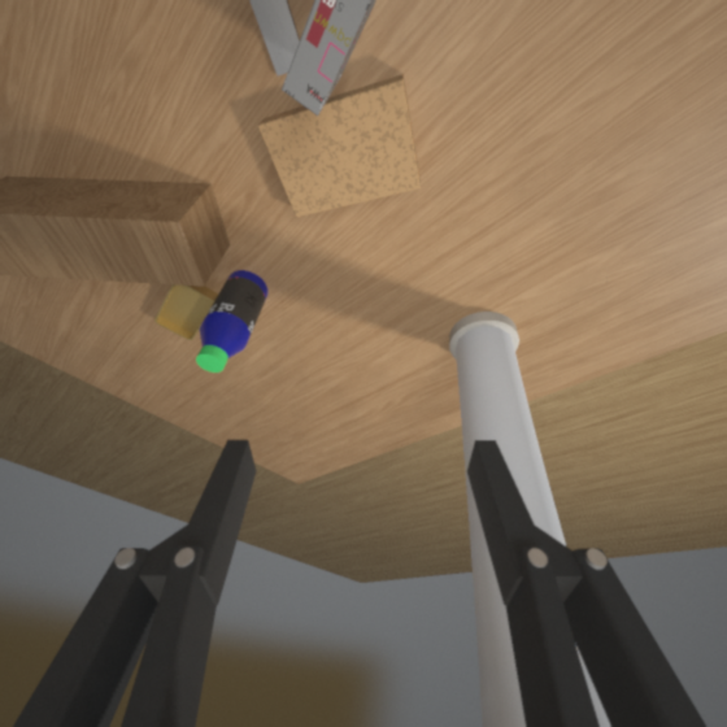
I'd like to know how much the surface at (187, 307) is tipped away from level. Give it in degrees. 0 deg
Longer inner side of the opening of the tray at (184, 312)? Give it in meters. 0.098 m
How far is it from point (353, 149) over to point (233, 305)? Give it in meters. 0.211 m
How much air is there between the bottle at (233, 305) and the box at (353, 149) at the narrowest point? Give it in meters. 0.113 m
